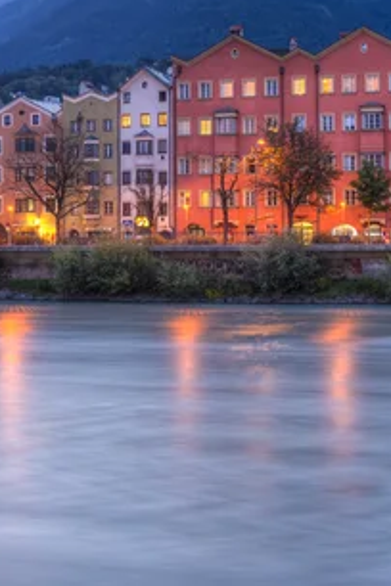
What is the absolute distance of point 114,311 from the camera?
5571 cm

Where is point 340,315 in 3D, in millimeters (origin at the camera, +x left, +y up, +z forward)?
(-5656, -862, 52171)

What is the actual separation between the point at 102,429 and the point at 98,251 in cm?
3798

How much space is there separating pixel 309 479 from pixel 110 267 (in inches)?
1687

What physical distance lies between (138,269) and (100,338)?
16.9 meters

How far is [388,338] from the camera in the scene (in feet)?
138

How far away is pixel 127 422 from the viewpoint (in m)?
24.1

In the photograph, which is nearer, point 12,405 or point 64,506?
point 64,506

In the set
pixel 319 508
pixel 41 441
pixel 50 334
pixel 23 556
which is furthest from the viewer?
pixel 50 334

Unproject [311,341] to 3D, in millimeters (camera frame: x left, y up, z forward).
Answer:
(-3572, -1504, 41170)

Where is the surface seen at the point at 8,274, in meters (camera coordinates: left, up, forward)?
(9.05, 0.89, 64.88)

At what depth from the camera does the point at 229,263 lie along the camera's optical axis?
6084 cm

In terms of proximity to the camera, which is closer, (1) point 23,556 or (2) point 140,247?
(1) point 23,556

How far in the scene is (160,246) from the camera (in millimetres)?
62711

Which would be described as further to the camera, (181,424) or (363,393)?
(363,393)

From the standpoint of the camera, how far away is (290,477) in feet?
58.9

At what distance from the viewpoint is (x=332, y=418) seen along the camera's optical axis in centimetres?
2441

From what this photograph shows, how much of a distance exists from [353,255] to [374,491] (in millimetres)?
41805

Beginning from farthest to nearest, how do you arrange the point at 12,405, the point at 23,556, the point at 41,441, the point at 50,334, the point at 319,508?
the point at 50,334 → the point at 12,405 → the point at 41,441 → the point at 319,508 → the point at 23,556

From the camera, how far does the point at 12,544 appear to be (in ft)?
45.3

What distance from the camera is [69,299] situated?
202ft

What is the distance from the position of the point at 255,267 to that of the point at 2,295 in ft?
42.8

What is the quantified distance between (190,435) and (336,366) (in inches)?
468
